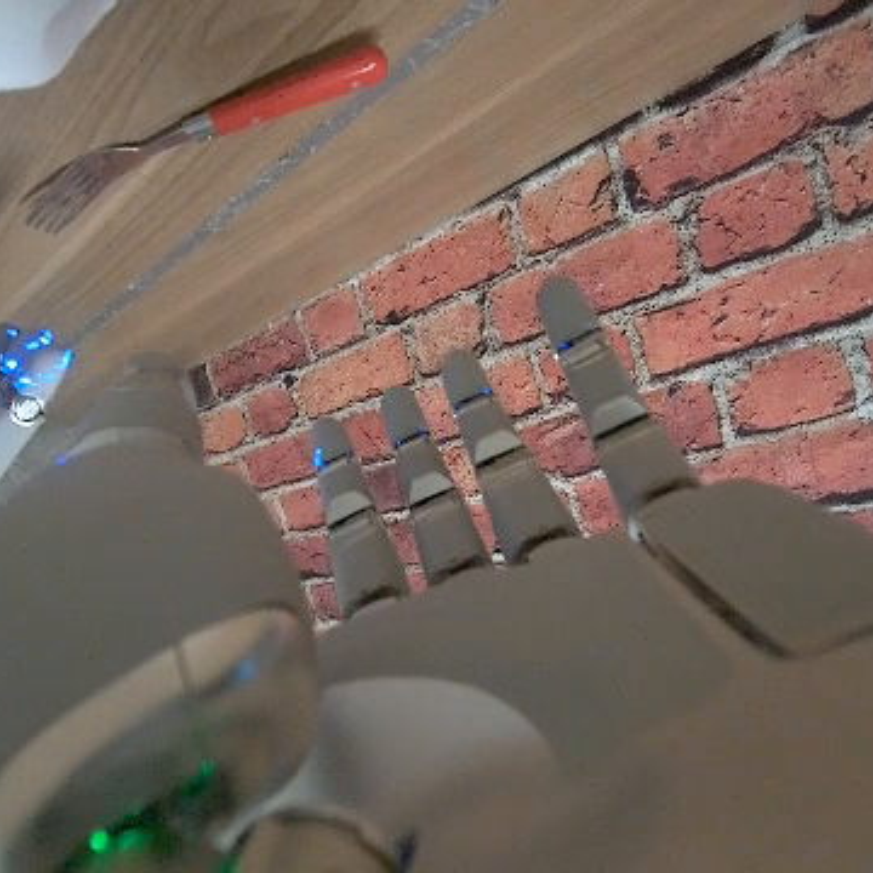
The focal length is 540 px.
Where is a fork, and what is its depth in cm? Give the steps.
Position in the image: (56, 202)
Edges: (27, 212), (379, 49)
Size in the image = sqrt((379 - 27)^2 + (212 - 49)^2) = 388 px
True size: about 20.5 cm
Depth = focal length * true size / size in the image = 540 * 20.5 / 388 = 28.5 cm
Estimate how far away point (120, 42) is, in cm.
21.0
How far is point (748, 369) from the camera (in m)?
0.472
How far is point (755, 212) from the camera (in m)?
0.445
